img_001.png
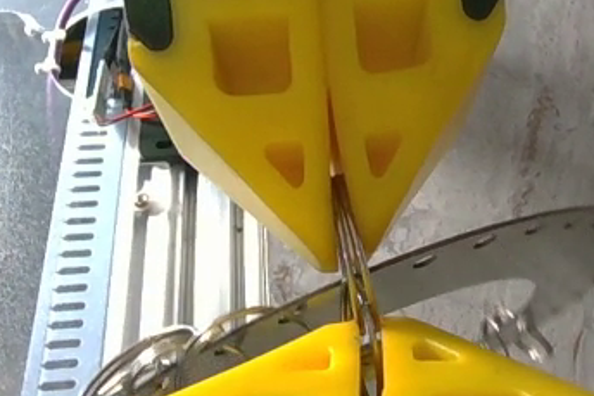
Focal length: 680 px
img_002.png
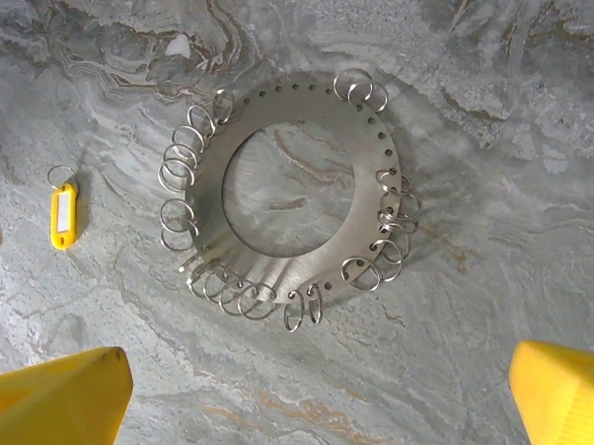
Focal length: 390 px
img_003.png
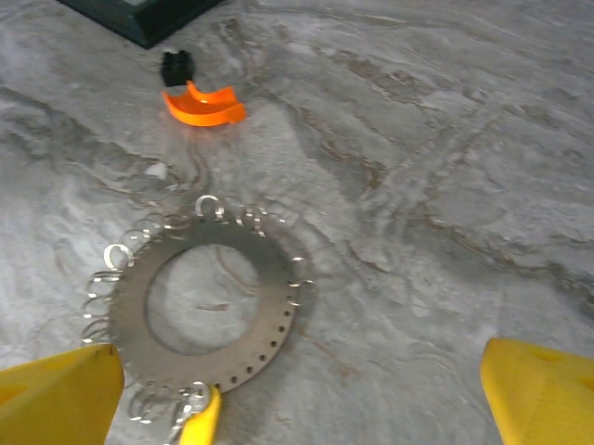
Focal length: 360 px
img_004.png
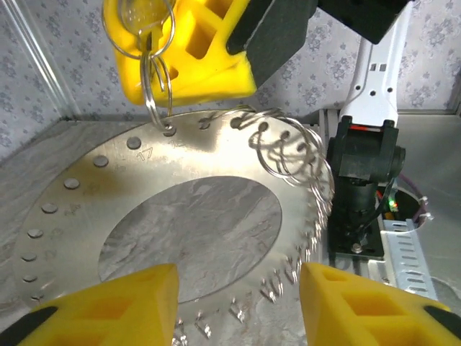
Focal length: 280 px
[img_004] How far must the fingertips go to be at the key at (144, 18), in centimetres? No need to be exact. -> 8 cm.
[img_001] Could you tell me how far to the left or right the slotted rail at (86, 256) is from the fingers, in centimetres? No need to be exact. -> Left by 17 cm.
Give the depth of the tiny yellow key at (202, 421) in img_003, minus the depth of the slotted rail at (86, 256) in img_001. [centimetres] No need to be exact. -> -18 cm.
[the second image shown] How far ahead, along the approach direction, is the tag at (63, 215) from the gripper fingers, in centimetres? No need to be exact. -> 18 cm.
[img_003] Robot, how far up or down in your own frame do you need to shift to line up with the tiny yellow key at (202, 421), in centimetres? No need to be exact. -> Down by 13 cm.
